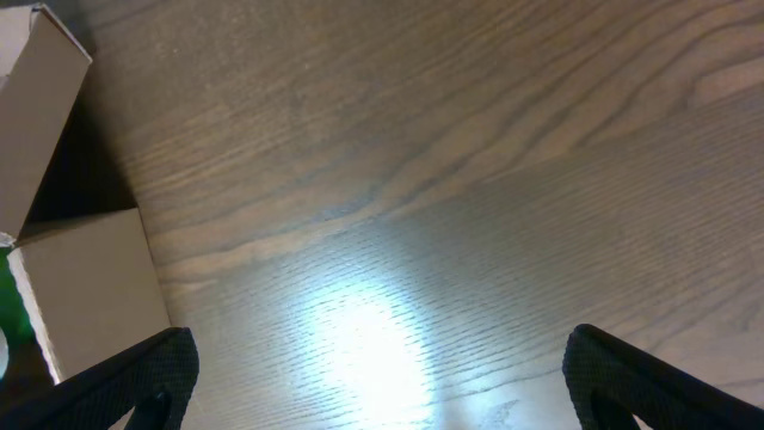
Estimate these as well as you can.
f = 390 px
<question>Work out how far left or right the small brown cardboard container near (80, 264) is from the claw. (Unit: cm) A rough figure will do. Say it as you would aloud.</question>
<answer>left eighteen centimetres</answer>
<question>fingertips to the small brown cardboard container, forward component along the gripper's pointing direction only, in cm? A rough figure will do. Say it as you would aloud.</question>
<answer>twelve centimetres</answer>
